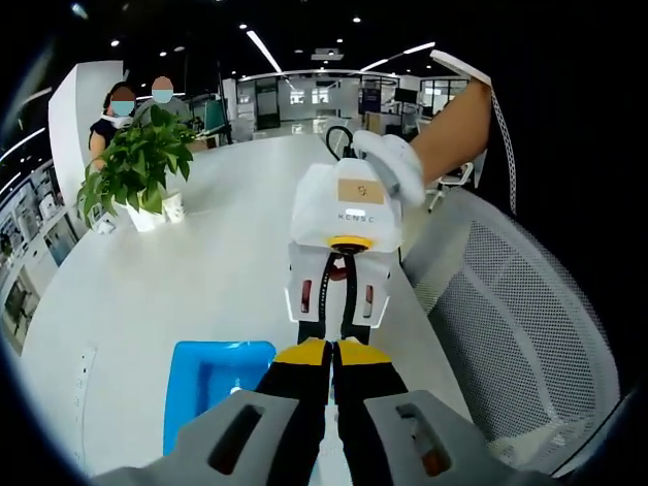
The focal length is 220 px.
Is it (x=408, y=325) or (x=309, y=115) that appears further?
(x=309, y=115)

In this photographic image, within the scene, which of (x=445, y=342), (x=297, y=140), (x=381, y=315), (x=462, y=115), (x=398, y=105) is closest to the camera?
(x=381, y=315)

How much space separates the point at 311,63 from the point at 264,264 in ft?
19.70

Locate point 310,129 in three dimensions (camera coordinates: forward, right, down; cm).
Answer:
(456.0, -33.6, -263.3)

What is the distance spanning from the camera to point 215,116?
1270mm

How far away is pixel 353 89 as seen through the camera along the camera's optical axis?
4.59m

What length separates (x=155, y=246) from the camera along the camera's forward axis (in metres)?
0.42

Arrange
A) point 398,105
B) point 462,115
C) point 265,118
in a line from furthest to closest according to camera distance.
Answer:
point 265,118 > point 398,105 > point 462,115

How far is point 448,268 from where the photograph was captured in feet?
0.97

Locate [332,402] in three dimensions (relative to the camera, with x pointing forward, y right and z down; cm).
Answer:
(18.6, 0.8, 17.1)

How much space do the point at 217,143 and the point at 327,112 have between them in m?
3.56

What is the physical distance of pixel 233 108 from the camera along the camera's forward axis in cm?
455.0

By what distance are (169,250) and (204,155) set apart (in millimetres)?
1122

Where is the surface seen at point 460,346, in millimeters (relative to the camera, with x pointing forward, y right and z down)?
(236, 191, 146)

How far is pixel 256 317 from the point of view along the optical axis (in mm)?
282

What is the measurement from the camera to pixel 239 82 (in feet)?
13.88

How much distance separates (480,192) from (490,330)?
19.7cm

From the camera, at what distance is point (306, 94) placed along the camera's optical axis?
4624mm

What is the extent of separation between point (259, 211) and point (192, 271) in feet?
0.77

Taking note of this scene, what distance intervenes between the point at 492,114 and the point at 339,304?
14.34 inches

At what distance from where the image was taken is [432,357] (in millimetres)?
219

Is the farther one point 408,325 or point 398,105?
point 398,105

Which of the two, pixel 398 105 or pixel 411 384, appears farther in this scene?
pixel 398 105
